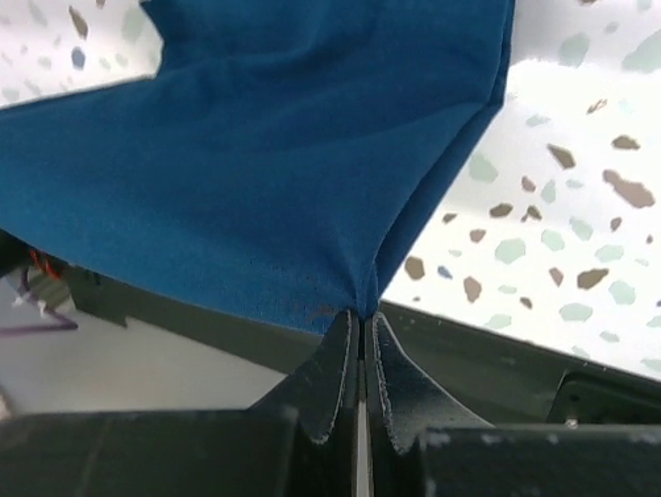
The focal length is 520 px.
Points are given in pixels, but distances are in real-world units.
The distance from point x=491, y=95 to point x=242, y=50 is 144 mm.
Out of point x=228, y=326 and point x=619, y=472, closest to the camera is point x=619, y=472.
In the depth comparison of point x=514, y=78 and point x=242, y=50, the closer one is point x=514, y=78.
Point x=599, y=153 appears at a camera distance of 262 mm.
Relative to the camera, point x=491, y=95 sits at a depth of 259 mm.
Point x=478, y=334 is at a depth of 354 mm.
